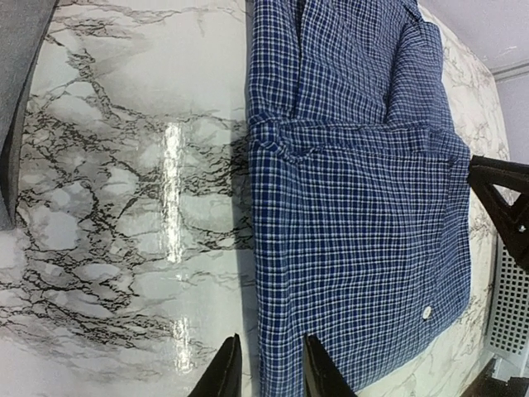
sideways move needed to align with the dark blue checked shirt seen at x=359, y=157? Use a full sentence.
The horizontal offset in the image from the tool tip to the dark blue checked shirt seen at x=359, y=157 is 63 mm to the right.
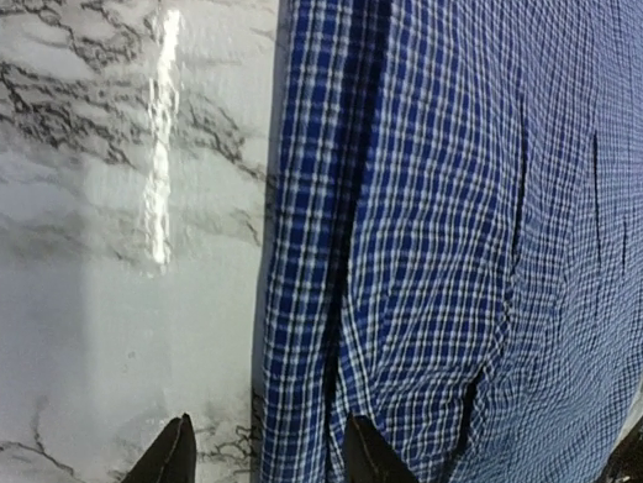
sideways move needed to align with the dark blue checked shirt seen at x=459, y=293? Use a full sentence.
The horizontal offset in the image from the tool tip to the dark blue checked shirt seen at x=459, y=293 is 67 mm to the right.
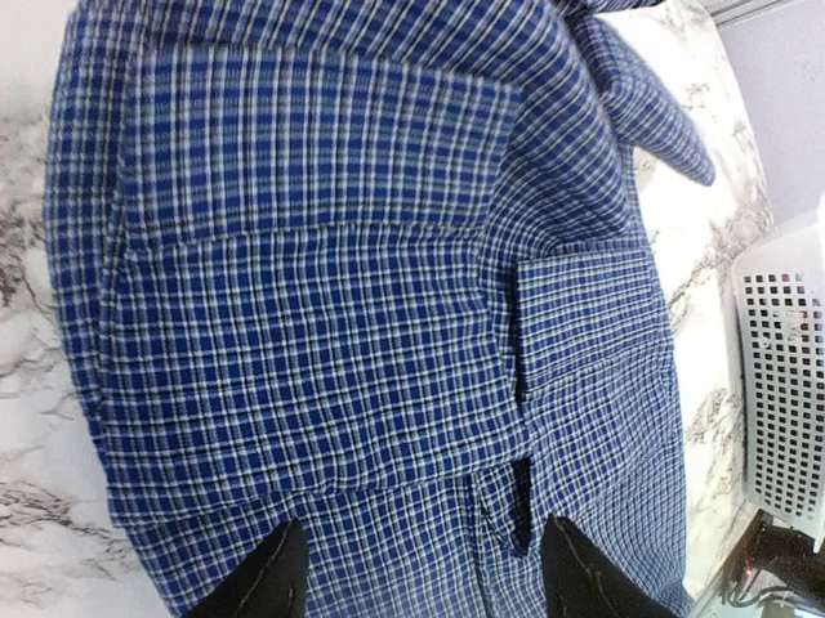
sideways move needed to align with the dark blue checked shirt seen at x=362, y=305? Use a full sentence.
The horizontal offset in the image from the tool tip to the dark blue checked shirt seen at x=362, y=305 is 19 mm to the left.
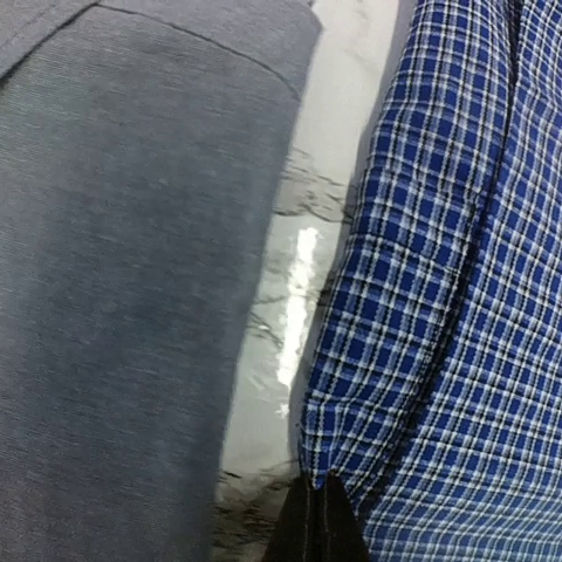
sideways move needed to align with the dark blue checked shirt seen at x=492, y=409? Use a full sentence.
The horizontal offset in the image from the tool tip to the dark blue checked shirt seen at x=492, y=409 is 52 mm to the right.
